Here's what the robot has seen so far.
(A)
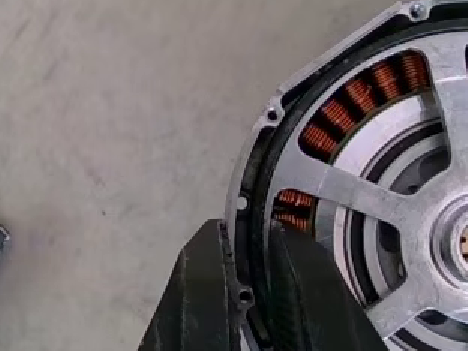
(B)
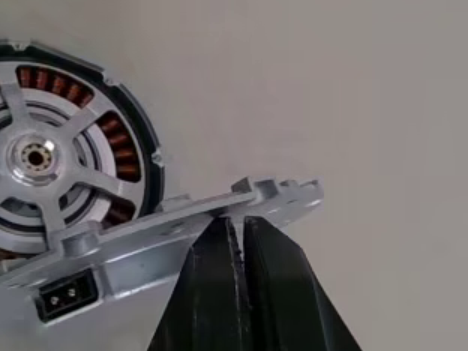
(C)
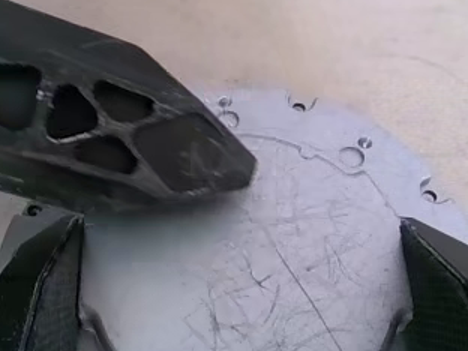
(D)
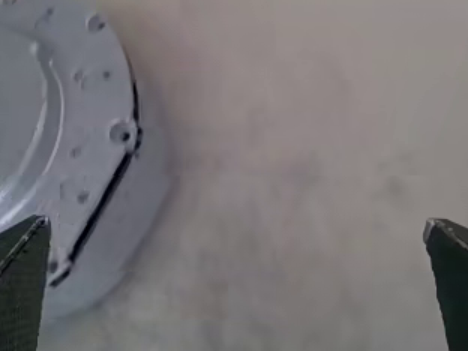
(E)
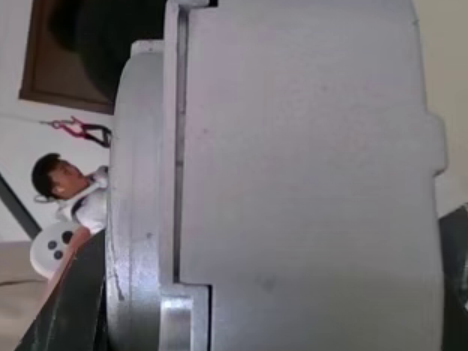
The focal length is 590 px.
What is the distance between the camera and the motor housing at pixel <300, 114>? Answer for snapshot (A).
105 mm

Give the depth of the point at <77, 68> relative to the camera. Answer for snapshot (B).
197 mm

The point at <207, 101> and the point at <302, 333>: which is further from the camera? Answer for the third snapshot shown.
the point at <207, 101>

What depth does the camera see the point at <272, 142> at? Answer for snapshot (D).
155 mm

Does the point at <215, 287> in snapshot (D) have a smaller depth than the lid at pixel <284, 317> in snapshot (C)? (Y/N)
N

